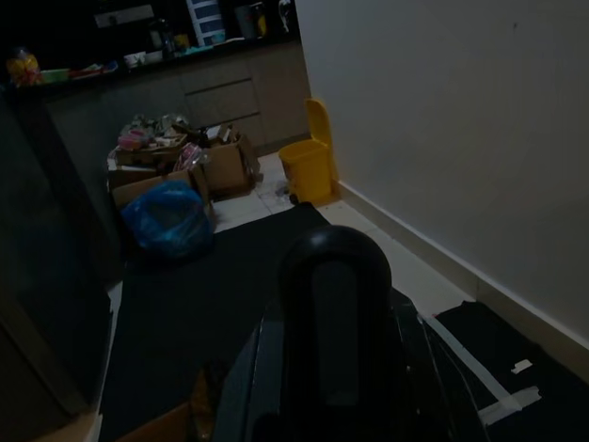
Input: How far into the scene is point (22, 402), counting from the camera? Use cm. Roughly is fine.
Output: 87 centimetres
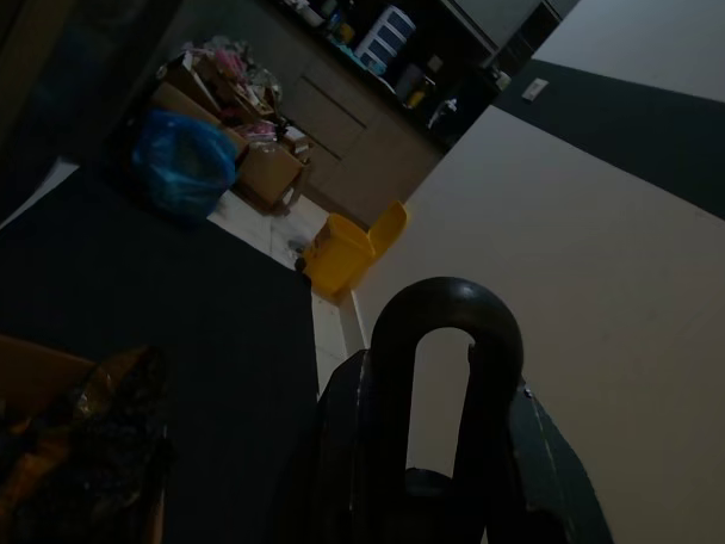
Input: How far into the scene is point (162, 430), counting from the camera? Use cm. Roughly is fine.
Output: 71 centimetres
